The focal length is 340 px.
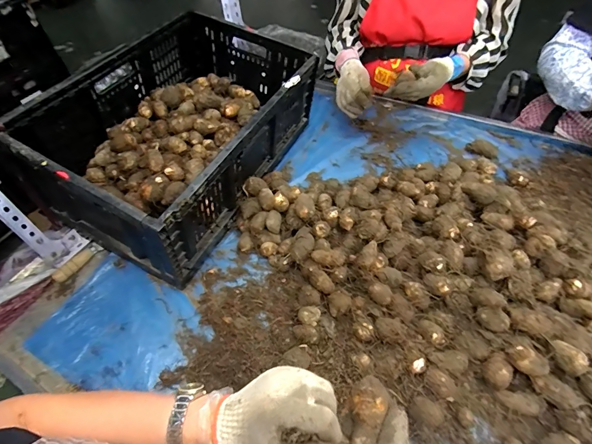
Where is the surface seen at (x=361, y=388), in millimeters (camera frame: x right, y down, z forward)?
(65, 167, 342)

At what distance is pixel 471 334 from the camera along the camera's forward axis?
1.891 feet

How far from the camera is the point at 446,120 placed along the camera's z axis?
0.992 m

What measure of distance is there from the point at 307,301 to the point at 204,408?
12.39 inches

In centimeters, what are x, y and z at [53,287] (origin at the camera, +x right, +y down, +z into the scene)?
(-50.1, 13.4, 65.9)

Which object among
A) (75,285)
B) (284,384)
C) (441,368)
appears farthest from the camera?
(75,285)

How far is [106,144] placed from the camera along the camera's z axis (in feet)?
2.472

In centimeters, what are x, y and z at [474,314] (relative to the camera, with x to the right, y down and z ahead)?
(29.9, 15.7, 58.9)

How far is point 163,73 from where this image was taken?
2.968 feet

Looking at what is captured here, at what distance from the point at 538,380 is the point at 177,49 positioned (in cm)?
107.2

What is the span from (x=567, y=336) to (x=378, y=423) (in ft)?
1.300

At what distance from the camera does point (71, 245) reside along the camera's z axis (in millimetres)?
726

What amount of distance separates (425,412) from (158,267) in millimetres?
510

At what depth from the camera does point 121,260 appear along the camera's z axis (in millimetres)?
697

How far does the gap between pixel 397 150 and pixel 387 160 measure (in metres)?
0.053

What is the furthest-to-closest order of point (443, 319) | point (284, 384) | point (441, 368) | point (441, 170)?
point (441, 170), point (443, 319), point (441, 368), point (284, 384)

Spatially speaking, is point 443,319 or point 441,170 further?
point 441,170

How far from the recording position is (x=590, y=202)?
76.9 centimetres

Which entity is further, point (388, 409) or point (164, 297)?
point (164, 297)

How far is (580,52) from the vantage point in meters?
0.791

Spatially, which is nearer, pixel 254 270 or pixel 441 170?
pixel 254 270

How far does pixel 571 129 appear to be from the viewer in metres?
0.880

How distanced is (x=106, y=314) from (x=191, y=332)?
18.0cm
